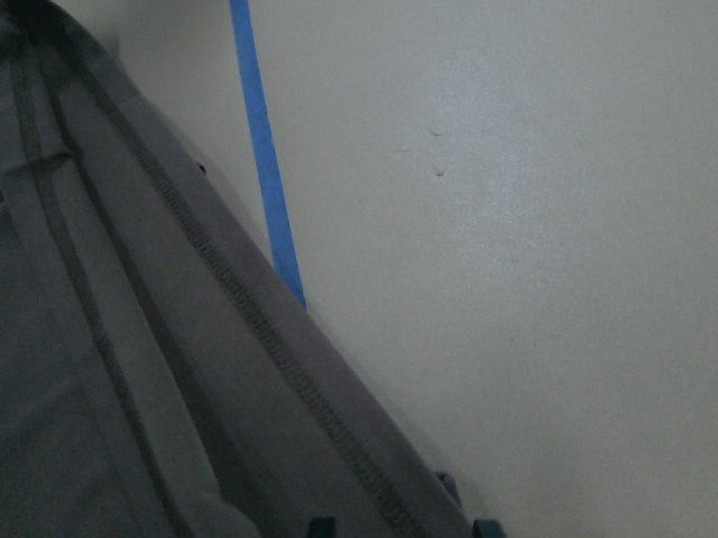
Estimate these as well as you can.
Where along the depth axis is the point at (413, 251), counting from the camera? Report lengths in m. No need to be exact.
0.22 m.

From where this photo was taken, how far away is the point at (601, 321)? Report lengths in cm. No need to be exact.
20 cm.

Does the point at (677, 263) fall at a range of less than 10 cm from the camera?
Nope.

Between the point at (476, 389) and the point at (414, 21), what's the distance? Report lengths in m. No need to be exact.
0.19 m.

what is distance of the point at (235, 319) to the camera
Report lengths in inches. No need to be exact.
8 in.

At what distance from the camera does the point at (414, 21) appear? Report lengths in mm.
265 mm.

